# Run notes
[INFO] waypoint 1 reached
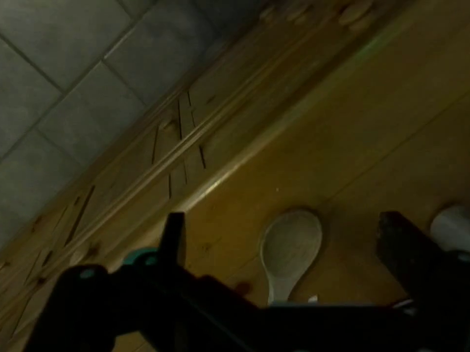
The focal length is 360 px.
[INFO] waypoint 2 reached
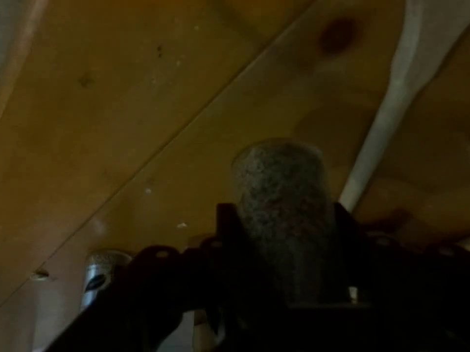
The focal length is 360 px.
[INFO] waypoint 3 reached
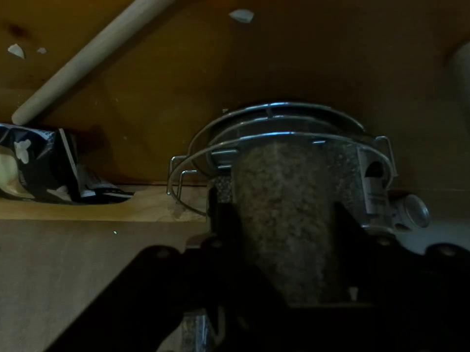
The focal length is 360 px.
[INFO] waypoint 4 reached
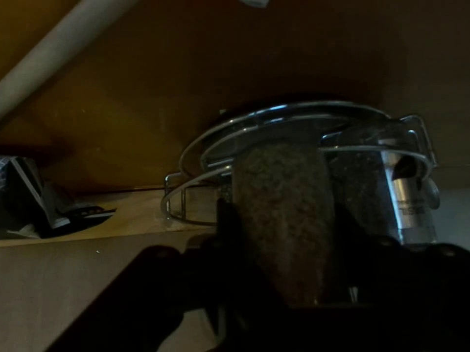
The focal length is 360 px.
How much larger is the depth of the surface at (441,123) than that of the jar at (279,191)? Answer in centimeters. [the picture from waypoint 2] 7.1 cm
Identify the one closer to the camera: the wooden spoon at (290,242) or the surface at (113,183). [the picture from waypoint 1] the wooden spoon at (290,242)
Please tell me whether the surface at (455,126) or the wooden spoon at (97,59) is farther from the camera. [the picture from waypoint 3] the surface at (455,126)
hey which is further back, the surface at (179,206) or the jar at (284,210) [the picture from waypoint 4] the surface at (179,206)
